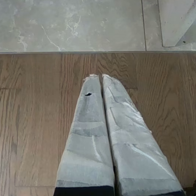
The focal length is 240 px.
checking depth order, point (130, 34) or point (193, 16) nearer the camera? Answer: Point (193, 16)
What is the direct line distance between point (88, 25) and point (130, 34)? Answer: ~155 mm
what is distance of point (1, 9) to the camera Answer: ~869 mm
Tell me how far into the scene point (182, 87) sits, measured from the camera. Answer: ~831 mm
